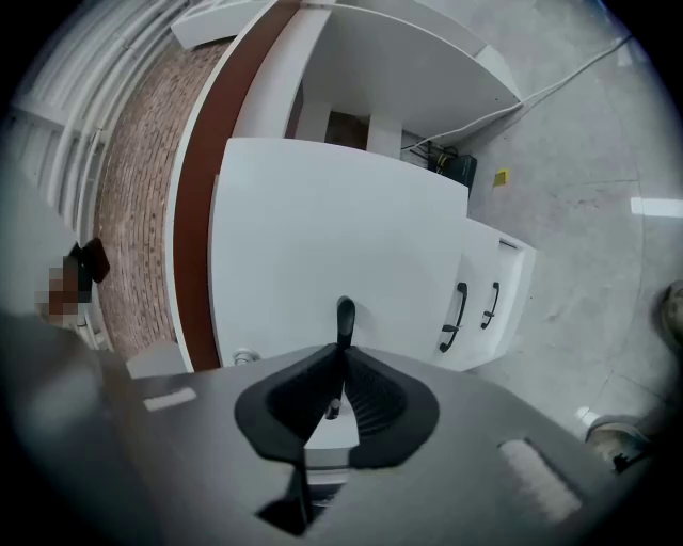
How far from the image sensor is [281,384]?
5.6 cm

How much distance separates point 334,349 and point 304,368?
30mm

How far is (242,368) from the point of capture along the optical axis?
2.49 inches

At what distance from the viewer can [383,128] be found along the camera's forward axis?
24.37 inches

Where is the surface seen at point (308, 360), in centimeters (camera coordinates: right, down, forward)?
(-1.8, 5.1, 8.0)

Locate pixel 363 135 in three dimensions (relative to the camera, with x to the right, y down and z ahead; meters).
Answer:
(0.106, -0.638, 0.649)

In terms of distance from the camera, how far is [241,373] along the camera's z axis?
0.193 ft

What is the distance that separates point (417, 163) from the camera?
698mm

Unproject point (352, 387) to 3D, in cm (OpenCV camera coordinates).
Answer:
(0.8, 8.1, 9.4)

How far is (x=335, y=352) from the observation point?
0.098 meters

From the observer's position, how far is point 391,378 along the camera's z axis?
6.3 centimetres

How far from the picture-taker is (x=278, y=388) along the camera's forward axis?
54 millimetres

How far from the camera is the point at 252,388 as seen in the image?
0.166ft

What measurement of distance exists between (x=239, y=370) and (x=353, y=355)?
2.53 inches
